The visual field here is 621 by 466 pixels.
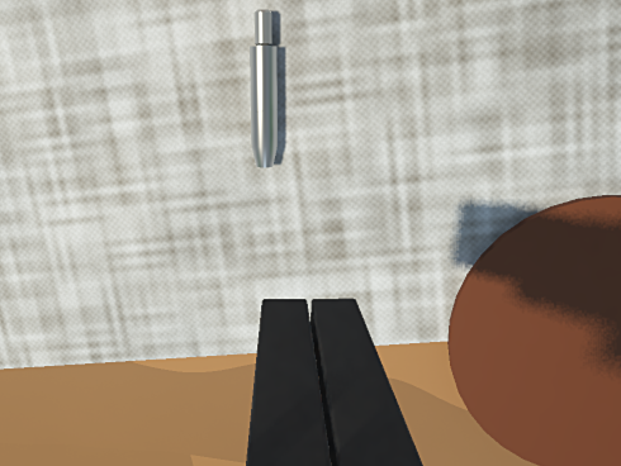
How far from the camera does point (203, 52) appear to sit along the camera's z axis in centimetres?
20.3

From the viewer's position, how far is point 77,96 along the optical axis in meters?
0.21

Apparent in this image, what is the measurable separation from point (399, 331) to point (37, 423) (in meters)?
0.15

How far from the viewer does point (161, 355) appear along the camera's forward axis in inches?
9.15

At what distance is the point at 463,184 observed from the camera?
20.6 cm

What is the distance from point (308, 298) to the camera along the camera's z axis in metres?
0.22

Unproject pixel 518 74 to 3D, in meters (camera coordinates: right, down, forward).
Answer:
(0.065, -0.050, 0.196)

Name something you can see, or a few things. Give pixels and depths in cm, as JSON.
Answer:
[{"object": "plug", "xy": [264, 91], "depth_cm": 19.6}, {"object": "coaster", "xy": [581, 336], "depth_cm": 21.1}]

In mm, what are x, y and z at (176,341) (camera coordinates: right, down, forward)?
(-50, 41, 230)

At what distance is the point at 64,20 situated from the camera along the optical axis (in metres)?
0.20

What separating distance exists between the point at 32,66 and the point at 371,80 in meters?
0.12

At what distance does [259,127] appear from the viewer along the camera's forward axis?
0.653 ft

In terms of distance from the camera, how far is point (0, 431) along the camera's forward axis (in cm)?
25.0
